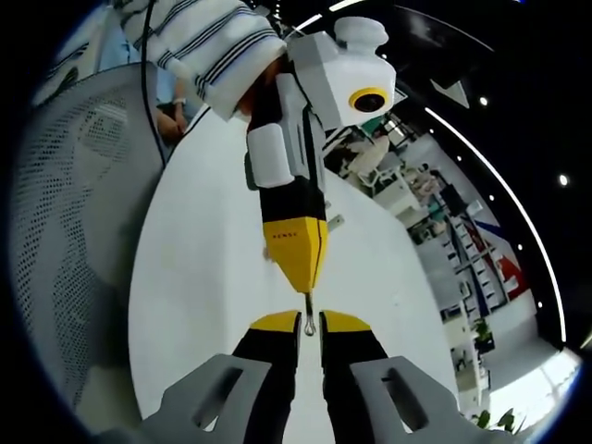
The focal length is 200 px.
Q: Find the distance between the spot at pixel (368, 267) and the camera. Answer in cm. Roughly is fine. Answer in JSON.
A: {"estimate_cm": 49}
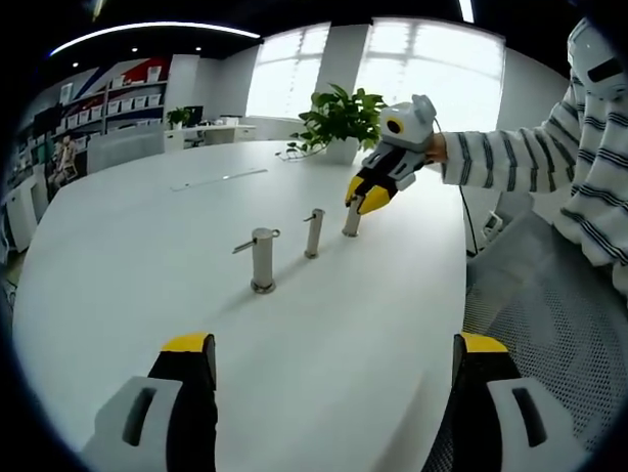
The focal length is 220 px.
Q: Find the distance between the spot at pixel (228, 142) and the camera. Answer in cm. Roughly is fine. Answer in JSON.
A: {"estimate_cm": 299}
